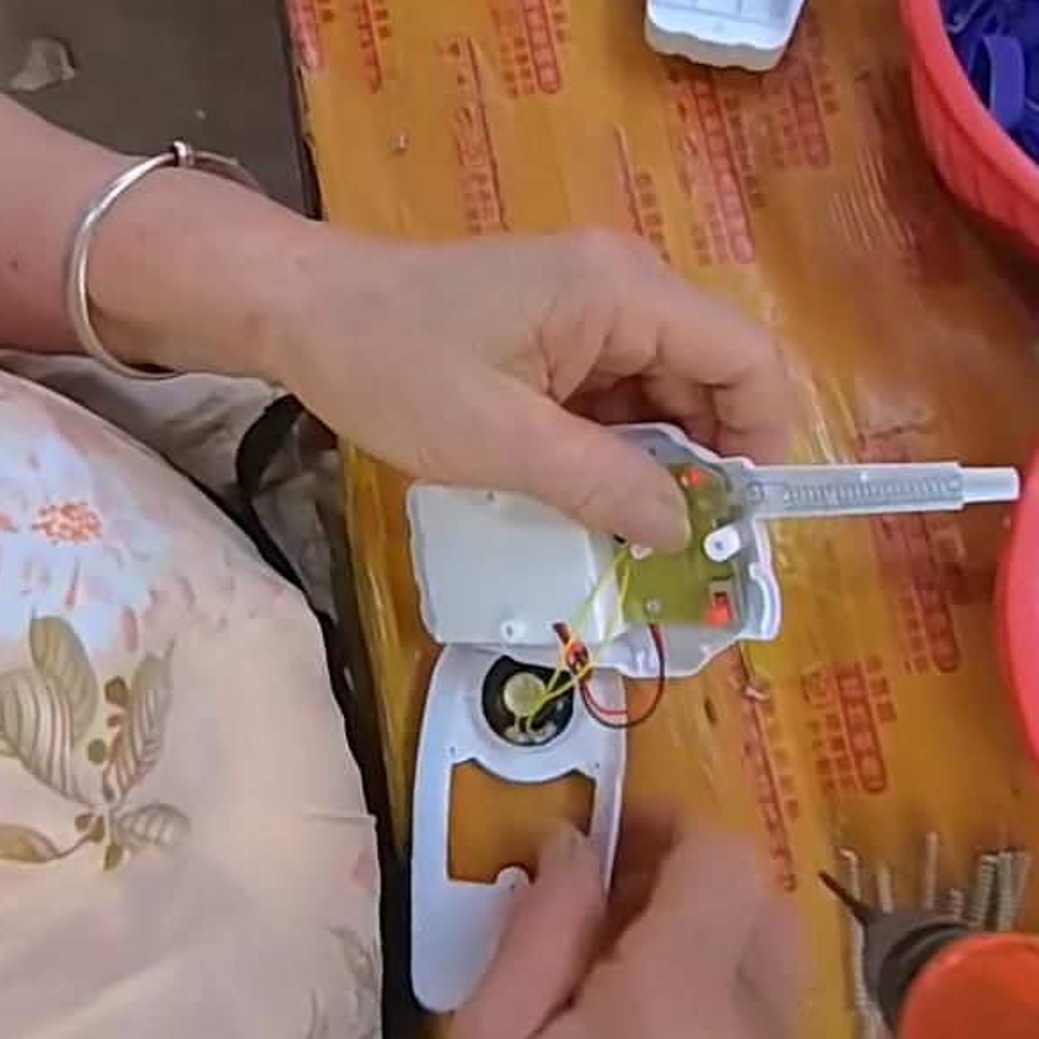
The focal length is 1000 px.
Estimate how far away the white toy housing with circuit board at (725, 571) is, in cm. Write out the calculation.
Edges: (406, 506), (1018, 479)
True span ≈ 15.7 cm
Span in the image = √((1018 - 406)² + (506 - 479)²) = 613 px
Distance = focal length × true span / span in the image = 1000 × 15.7 / 613 = 25.6 cm
